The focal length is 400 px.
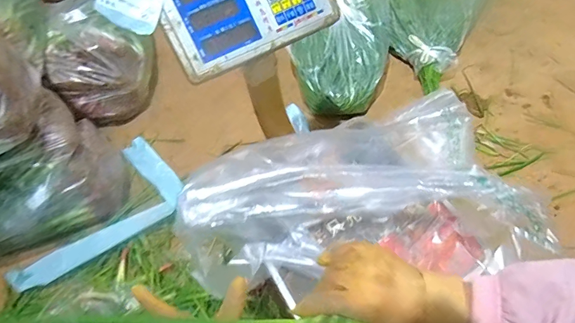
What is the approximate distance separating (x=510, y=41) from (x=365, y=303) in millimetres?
1021

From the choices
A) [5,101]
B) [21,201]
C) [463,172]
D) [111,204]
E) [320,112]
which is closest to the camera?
[463,172]

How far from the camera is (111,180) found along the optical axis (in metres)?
0.933

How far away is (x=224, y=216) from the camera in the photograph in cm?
44.3

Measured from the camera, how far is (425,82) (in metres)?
1.025

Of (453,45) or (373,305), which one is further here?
(453,45)

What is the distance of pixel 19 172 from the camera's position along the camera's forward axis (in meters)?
0.825

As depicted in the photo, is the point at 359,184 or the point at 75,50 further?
the point at 75,50

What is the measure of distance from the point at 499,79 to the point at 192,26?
2.828 feet

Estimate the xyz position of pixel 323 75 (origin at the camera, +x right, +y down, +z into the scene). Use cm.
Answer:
(9.1, -21.6, 98.6)

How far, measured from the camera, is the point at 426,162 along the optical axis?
56.2cm

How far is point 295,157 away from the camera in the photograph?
1.627ft

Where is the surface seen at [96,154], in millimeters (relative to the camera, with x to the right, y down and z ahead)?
(-440, -17, 930)

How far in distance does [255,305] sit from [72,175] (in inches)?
18.69

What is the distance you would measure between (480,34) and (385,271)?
974 mm

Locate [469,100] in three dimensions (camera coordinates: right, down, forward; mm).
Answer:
(464, -156, 994)

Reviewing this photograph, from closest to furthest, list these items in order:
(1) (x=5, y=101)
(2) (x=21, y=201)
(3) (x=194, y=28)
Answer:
(3) (x=194, y=28)
(1) (x=5, y=101)
(2) (x=21, y=201)

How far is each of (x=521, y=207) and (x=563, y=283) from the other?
6.21 inches

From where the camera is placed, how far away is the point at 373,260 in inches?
13.97

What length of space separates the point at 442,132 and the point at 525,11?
761mm

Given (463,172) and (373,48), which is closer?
(463,172)

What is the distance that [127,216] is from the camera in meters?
0.943

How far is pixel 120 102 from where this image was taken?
1.066 metres
